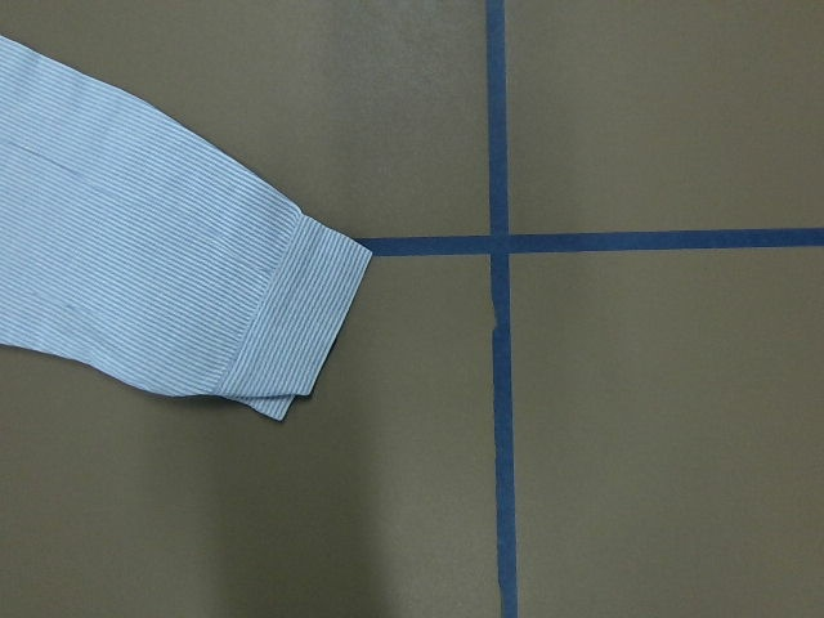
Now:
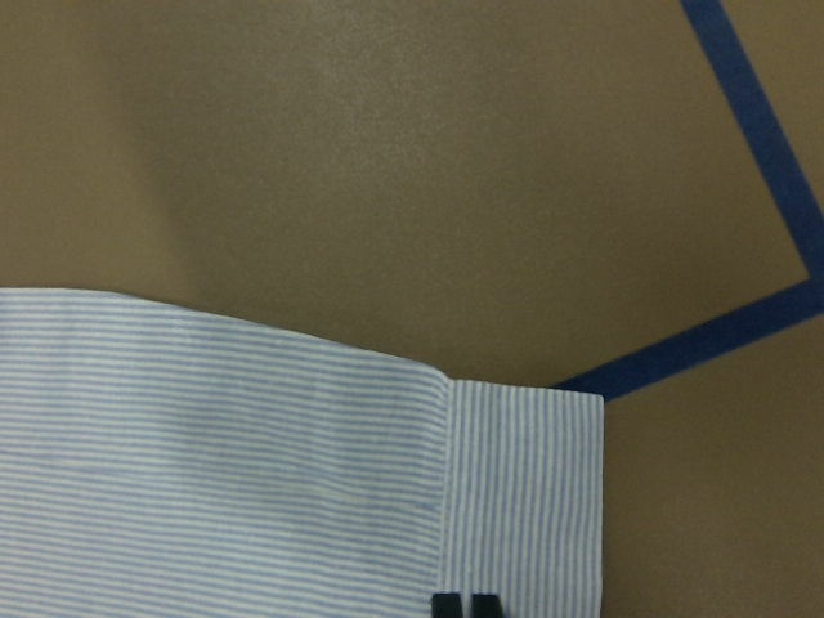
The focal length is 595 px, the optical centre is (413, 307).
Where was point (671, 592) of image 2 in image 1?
[366, 355]
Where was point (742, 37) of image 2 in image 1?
[509, 110]
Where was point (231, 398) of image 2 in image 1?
[189, 181]
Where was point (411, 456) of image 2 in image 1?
[268, 244]
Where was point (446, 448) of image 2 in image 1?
[286, 246]
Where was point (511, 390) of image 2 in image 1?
[329, 231]
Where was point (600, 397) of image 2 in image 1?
[371, 252]
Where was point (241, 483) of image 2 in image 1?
[177, 225]
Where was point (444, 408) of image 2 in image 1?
[294, 226]
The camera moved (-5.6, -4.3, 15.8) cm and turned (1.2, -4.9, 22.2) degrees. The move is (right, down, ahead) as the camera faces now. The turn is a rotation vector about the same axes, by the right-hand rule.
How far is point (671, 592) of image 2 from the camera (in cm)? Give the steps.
Match in image 1: (366, 355)
Lens distortion: small
With the camera's turn undone = (366, 355) rotated by (-1.2, 4.9, -22.2) degrees = (440, 372)
Shift in x = 440 − 671 = -231 px
Pixels from centre = 440 − 413 = 27 px
Depth = (focal length × move right − pixels from centre × move ahead) ÷ shift = (595 × (-5.6) − 27 × 15.8) ÷ (-231) = (-3332 − 426.6) ÷ (-231) = -3758.6 ÷ (-231) = 16.3 cm
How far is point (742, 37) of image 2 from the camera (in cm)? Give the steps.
Match in image 1: (509, 110)
Lens distortion: small
With the camera's turn undone = (509, 110) rotated by (-1.2, 4.9, -22.2) degrees = (480, 90)
Shift in x = 480 − 742 = -262 px
Pixels from centre = 480 − 413 = 67 px
Depth = (focal length × move right − pixels from centre × move ahead) ÷ shift = (595 × (-5.6) − 67 × 15.8) ÷ (-262) = (-3332 − 1058.6) ÷ (-262) = -4390.6 ÷ (-262) = 16.8 cm
